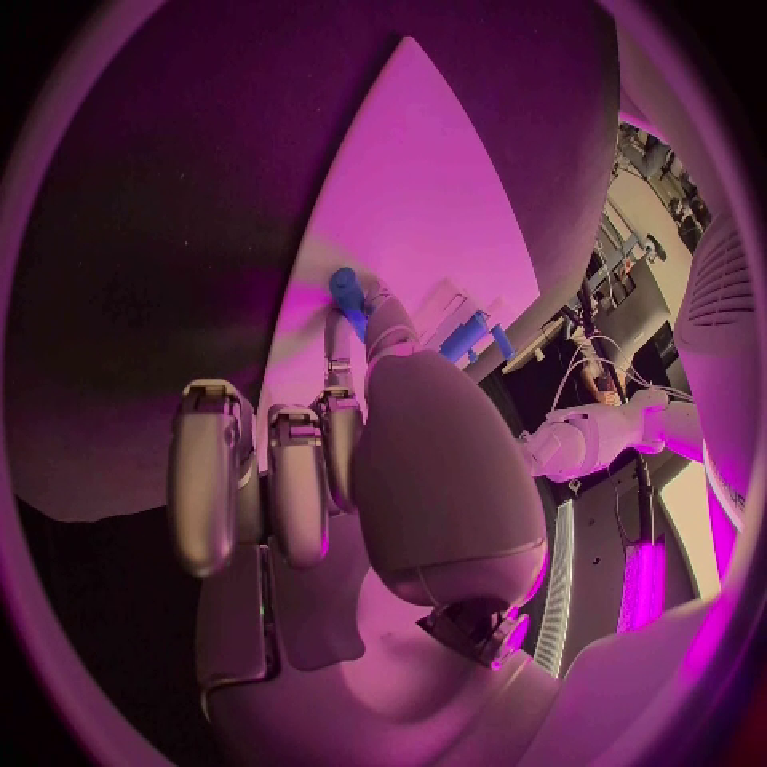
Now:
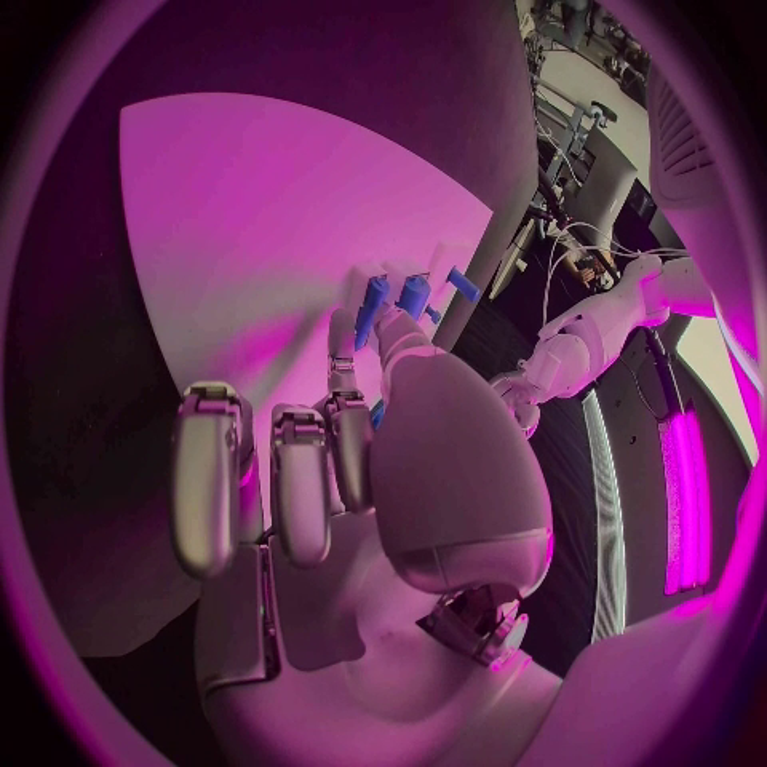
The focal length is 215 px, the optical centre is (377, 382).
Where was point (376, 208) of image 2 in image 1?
[479, 244]
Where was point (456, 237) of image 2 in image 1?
[510, 299]
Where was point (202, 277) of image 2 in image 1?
[371, 204]
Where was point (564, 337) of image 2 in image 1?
[568, 427]
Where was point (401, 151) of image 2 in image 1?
[510, 213]
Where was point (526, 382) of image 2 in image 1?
[526, 451]
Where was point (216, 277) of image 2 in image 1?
[378, 213]
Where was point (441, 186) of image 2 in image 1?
[519, 253]
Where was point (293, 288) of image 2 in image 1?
[409, 264]
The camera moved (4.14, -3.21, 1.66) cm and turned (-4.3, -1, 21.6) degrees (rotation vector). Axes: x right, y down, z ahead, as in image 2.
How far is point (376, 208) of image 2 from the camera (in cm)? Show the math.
In image 1: (479, 244)
Lens distortion: too large to triangulate
Estimated depth: about 11.3 cm
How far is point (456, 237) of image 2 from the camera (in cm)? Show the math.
In image 1: (510, 299)
Lens distortion: too large to triangulate
Estimated depth: about 22.0 cm
